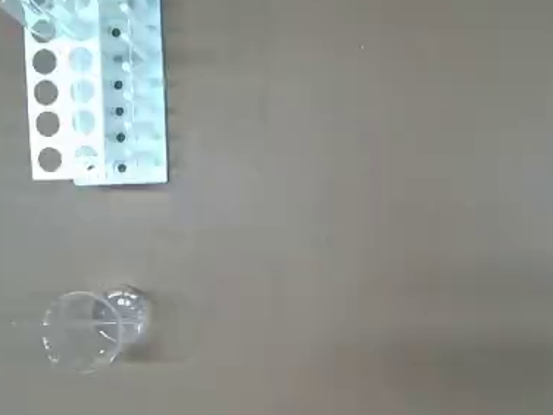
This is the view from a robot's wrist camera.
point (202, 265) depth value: 24.6 inches
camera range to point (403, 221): 23.8 inches
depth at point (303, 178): 24.3 inches
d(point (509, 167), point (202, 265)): 13.6 inches
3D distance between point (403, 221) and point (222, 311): 8.6 inches
